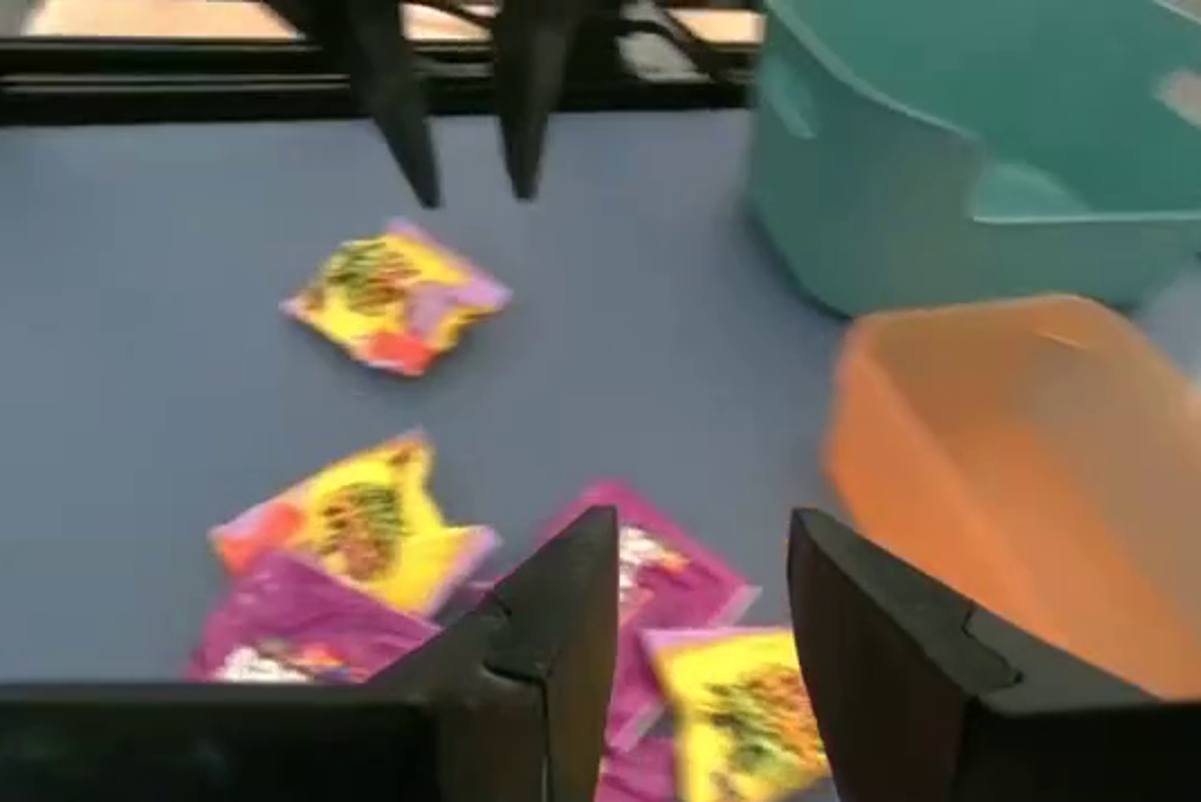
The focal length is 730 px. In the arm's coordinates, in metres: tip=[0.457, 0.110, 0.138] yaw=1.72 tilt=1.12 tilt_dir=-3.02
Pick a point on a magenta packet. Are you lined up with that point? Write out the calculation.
Magenta packet: at (649, 571)
Going straight down, the gripper lands: below the picture
Gap right in the picture: about -0.001 m
Gap up in the picture: about 0.076 m
Picture right, in the arm's axes = (cos(yaw), sin(yaw)) = (cos(1.72), sin(1.72)) = (-0.149, 0.989)
Picture up, in the arm's axes = (-sin(yaw), cos(yaw)) = (-0.989, -0.149)
Move = gap right * picture right + gap up * picture up = -0.001 * (-0.149, 0.989) + 0.076 * (-0.989, -0.149) = (-0.075, -0.012) m
Goal = tip + move = (0.457, 0.110) + (-0.075, -0.012) = (0.382, 0.098) m
Distance to move = sqrt((-0.075)^2 + (-0.012)^2) = 0.076 m
Lined up (within 0.02 m)? 0.076 >= 0.02, so no
